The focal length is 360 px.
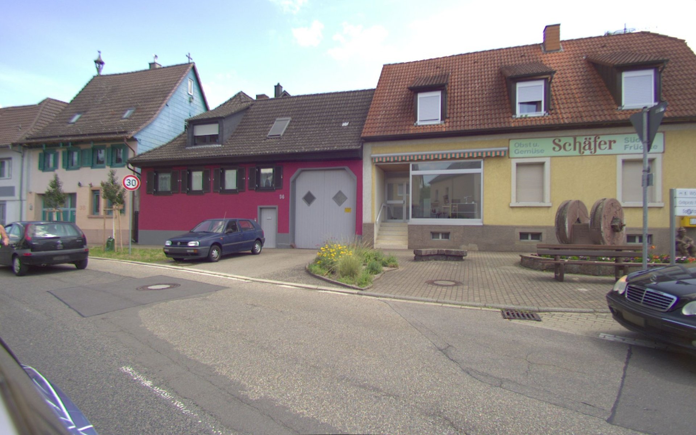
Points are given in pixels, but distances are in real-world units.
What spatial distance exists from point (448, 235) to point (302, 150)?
289 inches

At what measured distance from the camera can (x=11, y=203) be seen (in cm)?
2324

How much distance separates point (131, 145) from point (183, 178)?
454cm

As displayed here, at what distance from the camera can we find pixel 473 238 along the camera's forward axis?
14392 millimetres

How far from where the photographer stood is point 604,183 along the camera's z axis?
13099 millimetres

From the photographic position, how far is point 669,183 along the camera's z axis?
1245cm

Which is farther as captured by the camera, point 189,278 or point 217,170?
point 217,170

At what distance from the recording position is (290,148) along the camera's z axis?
16.8 meters

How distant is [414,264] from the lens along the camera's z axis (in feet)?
36.3

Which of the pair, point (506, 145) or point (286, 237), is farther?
point (286, 237)

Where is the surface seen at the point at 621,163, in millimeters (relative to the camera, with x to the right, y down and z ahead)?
(9981, -1828, 12930)

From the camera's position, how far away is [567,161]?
1348 centimetres

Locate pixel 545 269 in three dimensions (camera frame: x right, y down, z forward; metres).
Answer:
(5.29, 1.35, 9.41)

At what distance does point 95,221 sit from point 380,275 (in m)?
19.5

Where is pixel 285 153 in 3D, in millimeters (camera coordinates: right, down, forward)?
(-2569, -2761, 16346)

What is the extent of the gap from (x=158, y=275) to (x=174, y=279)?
0.71 m

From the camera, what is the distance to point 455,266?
1027 cm

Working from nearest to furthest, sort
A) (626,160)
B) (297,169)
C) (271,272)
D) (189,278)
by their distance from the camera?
(189,278) < (271,272) < (626,160) < (297,169)

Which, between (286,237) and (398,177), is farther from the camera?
(398,177)

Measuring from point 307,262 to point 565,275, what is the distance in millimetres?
7186

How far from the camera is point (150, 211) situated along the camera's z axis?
776 inches

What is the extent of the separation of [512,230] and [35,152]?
27.8m

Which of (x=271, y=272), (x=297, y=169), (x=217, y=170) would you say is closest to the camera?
(x=271, y=272)
